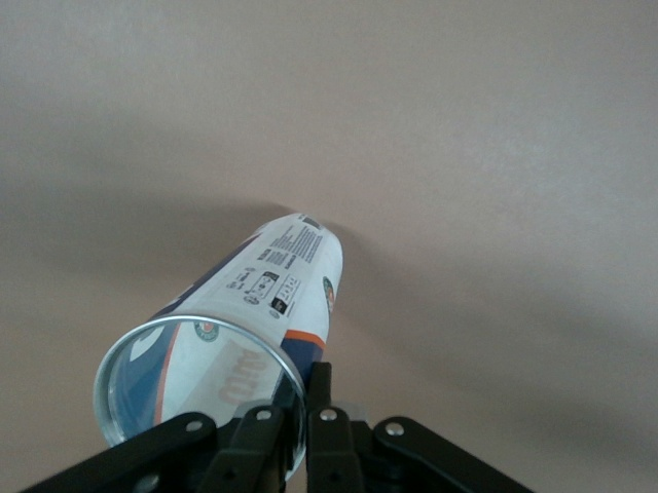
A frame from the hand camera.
Input: Distance between the can at pixel x=241, y=328 and the surface at x=413, y=193 please
Answer in centimeters.
Output: 25.3
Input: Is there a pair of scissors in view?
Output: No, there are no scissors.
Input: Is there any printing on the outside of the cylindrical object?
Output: Yes, there is printing.
Input: If I'm looking through this camera, how far away is the surface at x=55, y=413 (centimeters)?
Output: 40.3
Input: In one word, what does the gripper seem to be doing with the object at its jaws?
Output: Grasping
Input: Which has the larger distance to the camera, the surface at x=601, y=68 or the can at pixel x=241, y=328?
Output: surface at x=601, y=68
